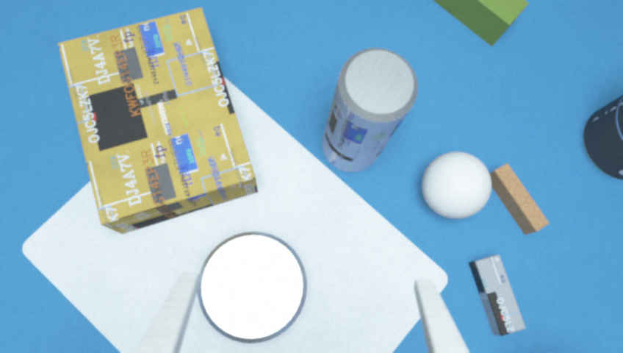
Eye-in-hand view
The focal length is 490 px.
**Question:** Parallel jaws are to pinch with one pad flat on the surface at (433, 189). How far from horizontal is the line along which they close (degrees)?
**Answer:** 27

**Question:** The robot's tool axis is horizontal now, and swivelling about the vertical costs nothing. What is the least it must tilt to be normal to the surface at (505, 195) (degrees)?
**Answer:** 0

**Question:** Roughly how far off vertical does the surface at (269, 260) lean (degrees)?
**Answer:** 90

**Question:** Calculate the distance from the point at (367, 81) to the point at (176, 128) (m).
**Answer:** 0.159

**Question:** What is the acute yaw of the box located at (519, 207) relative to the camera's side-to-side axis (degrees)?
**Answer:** 59

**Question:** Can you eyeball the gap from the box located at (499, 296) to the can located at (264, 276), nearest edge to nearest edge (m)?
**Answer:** 0.143

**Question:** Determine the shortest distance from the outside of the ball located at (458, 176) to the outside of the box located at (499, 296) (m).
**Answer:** 0.037

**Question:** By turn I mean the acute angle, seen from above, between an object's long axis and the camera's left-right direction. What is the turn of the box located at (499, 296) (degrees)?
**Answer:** 75

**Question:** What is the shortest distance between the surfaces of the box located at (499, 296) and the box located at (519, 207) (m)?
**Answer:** 0.037

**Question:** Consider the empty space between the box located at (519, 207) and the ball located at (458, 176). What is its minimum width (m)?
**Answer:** 0.013

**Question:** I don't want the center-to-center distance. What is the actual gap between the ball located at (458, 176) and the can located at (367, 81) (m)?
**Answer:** 0.040

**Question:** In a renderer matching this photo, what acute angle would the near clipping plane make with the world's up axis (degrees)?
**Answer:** 75

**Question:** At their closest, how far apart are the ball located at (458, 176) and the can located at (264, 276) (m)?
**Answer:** 0.118

